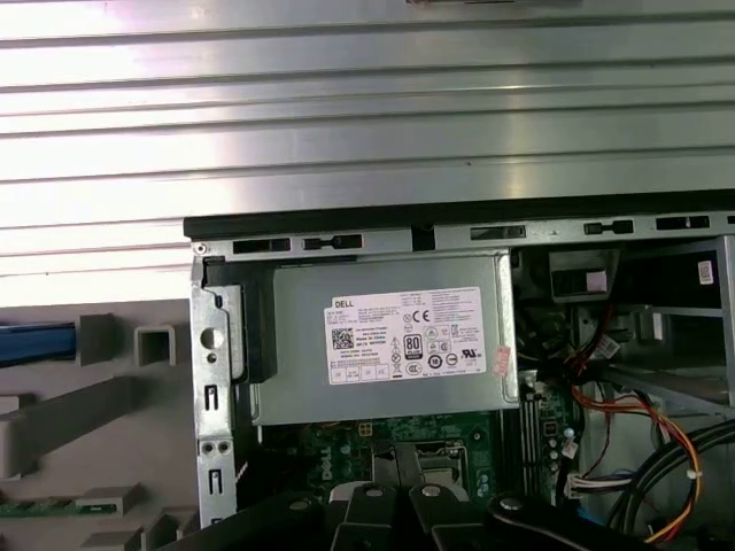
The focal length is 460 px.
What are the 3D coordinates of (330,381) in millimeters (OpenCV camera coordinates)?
(-18, 49, 220)

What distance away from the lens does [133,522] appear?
358mm

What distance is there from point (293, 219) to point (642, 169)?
1.094 ft

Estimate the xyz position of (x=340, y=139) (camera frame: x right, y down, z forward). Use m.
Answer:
(-0.023, -0.120, 0.384)

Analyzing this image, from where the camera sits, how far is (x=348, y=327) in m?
0.221

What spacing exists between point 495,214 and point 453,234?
0.074 feet

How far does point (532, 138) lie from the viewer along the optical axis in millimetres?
389

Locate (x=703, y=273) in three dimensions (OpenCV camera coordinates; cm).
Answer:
(18.0, -0.4, 24.2)

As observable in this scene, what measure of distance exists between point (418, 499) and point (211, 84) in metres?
0.379

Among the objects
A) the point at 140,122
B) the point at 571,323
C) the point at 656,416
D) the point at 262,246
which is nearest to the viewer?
the point at 262,246

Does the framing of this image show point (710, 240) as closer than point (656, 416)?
Yes

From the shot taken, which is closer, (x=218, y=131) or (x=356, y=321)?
(x=356, y=321)

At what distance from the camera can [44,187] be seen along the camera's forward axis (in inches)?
14.84

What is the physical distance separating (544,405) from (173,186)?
0.353 m

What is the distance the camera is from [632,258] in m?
0.304

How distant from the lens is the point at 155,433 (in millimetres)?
366

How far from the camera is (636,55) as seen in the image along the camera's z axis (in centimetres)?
39.3

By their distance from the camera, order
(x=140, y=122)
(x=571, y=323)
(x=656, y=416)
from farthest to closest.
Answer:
(x=140, y=122) → (x=571, y=323) → (x=656, y=416)

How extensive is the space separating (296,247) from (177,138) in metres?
0.235

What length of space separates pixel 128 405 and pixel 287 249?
0.244 meters

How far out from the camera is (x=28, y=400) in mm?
359

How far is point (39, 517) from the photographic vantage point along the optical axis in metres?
0.341
